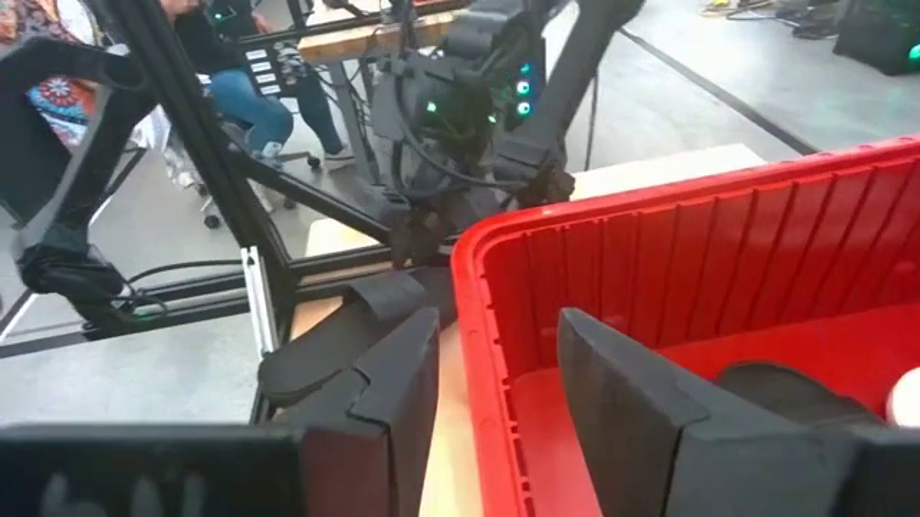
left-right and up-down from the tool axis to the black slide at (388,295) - 9.2 cm left; 17.4 cm down.
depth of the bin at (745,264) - 42.9 cm.
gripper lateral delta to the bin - 25.2 cm right.
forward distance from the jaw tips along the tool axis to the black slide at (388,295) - 39.3 cm.
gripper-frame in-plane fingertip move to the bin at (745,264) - 25.2 cm right; 10.1 cm down.
